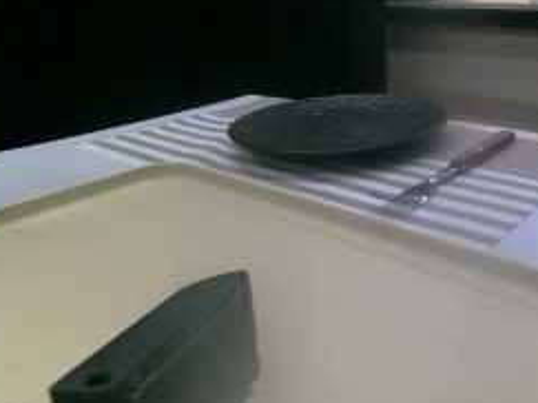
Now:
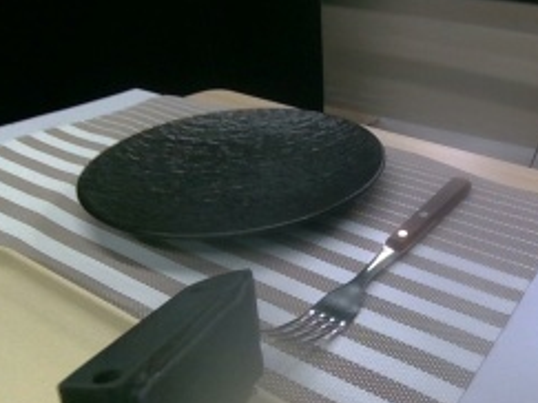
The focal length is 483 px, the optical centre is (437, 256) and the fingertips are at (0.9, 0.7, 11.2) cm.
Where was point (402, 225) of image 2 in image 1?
[461, 153]
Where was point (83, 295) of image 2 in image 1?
[243, 185]
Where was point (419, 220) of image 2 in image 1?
[474, 151]
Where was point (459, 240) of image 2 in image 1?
[505, 165]
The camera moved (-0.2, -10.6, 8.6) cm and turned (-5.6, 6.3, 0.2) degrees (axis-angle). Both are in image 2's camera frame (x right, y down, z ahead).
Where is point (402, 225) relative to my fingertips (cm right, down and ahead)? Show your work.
Same point in image 1: (461, 153)
Lens distortion: small
Corrected for the turn = (461, 153) rotated by (5.6, -6.3, -0.2) degrees = (407, 102)
Disparity in y = 102 − 225 = -123 px
Pixels from centre = 102 − 256 = -154 px
Depth = (focal length × move down − pixels from centre × move ahead) / disparity = (483 × (-10.6) − (-154) × 8.6) / (-123) = (-5119.8 − (-1324.4)) / (-123) = -3795.4 / (-123) = 30.9 cm
Right of the camera = (x − centre x) × depth / focal length = (402 − 437) × 30.9 / 483 = -2.2 cm
Down from the camera = (y − centre y) × depth / focal length = (225 − 256) × 30.9 / 483 = -2.0 cm
From the fingertips = (right, down, depth) − fingertips = (-2.2, -2.0, 30.9) − (0.9, 0.7, 11.2) = (-3.1, -2.7, 19.7) cm
Between the fingers? no
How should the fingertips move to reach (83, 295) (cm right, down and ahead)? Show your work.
Same point in image 1: (243, 185)
Lens distortion: small
Corrected for the turn = (243, 185) rotated by (5.6, -6.3, -0.2) degrees = (173, 132)
Disparity in y = 132 − 295 = -163 px
Pixels from centre = 132 − 256 = -124 px
Depth = (focal length × move down − pixels from centre × move ahead) / disparity = (483 × (-10.6) − (-124) × 8.6) / (-163) = (-5119.8 − (-1066.4)) / (-163) = -4053.4 / (-163) = 24.9 cm
Right of the camera ≈ -18.5 cm
Down from the camera ≈ 2.1 cm
From the fingertips = (right, down, depth) − fingertips = (-18.5, 2.1, 24.9) − (0.9, 0.7, 11.2) = (-19.4, 1.4, 13.7) cm
Between the fingers? no
